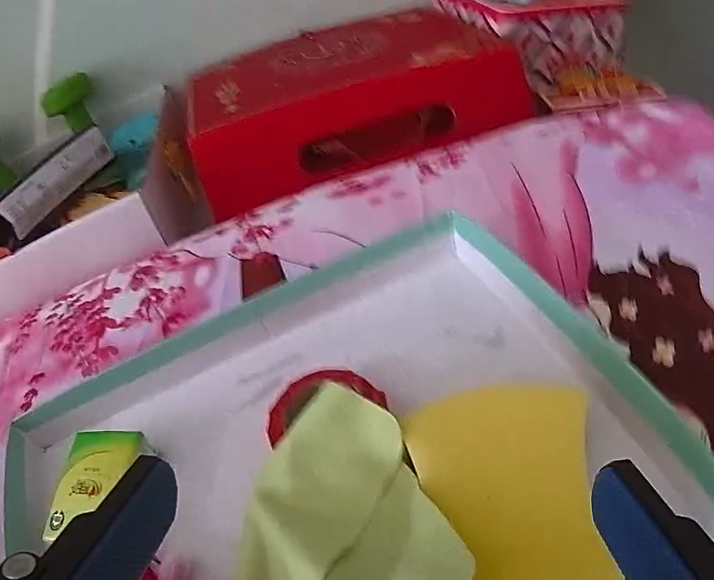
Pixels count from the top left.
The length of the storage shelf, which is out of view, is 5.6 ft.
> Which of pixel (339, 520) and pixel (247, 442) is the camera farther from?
pixel (247, 442)
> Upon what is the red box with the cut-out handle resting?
A pink floral-patterned cloth
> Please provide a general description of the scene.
A shallow white tray with a coloured rim lies on a floral-patterned surface and holds several items, including a pale green cloth, a flat yellow object and a small green and yellow carton. Behind it are a red box with a handle opening and an open white box filled with assorted items. Two dark blue gripper fingers are visible at the lower edges of the view.
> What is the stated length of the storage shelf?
5.6 ft
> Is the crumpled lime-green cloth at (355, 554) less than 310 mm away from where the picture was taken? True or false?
true
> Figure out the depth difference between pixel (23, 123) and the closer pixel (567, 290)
312 mm, approximately.
